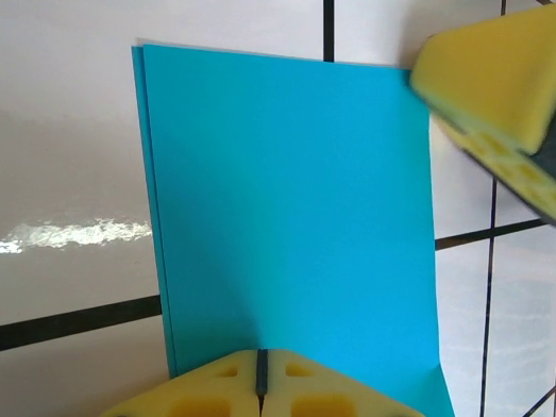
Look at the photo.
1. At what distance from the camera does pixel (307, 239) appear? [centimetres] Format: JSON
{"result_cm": 10.3}
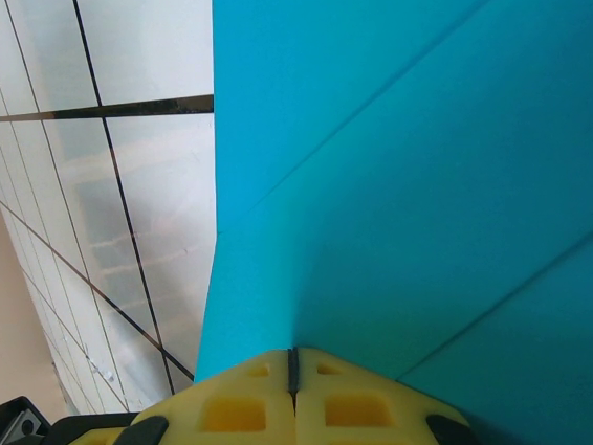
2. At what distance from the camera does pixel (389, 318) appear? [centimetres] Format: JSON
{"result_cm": 6.9}
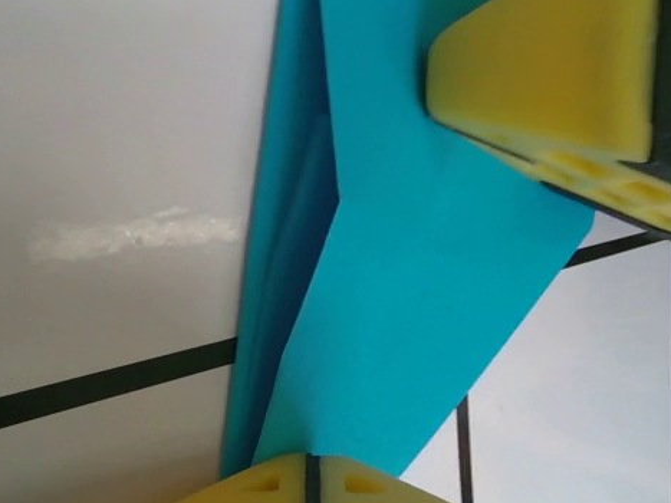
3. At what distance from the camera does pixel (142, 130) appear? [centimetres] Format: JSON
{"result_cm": 7.8}
